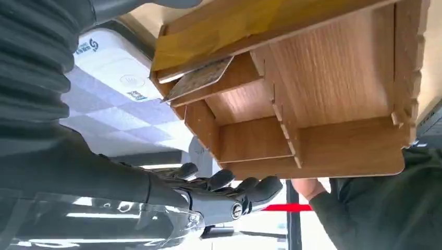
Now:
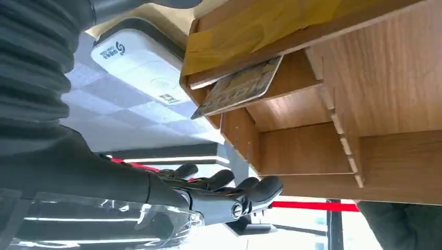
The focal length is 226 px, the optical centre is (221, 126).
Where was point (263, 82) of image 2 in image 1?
[217, 74]
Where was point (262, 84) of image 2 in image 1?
[217, 75]
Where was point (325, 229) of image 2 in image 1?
[285, 232]
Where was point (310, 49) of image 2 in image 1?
[253, 51]
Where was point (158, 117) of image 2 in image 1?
[120, 125]
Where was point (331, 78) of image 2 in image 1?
[271, 76]
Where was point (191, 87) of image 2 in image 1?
[159, 81]
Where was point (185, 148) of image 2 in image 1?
[148, 156]
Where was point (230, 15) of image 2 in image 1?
[193, 23]
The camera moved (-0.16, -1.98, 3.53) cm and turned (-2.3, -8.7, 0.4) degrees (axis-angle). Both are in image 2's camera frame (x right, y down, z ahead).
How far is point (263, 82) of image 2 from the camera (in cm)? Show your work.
Same point in image 1: (217, 74)
Lens distortion: small
With the camera's turn undone = (217, 74) rotated by (2.3, 8.7, -0.4) degrees = (251, 64)
Parallax in y = 64 - 82 = -18 px
Pixels from centre = 64 - 126 = -62 px
Depth = (focal length * move down - pixels from centre * move ahead) / parallax = (226 * (-1.98) - (-62) * 3.53) / (-18) = (-447.48 - (-218.86)) / (-18) = -228.62 / (-18) = 12.7 cm
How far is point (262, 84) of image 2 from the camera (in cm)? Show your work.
Same point in image 1: (217, 75)
Lens distortion: small
With the camera's turn undone = (217, 75) rotated by (2.3, 8.7, -0.4) degrees = (251, 65)
Parallax in y = 65 - 84 = -19 px
Pixels from centre = 65 - 126 = -61 px
Depth = (focal length * move down - pixels from centre * move ahead) / parallax = (226 * (-1.98) - (-61) * 3.53) / (-19) = (-447.48 - (-215.33)) / (-19) = -232.15 / (-19) = 12.2 cm
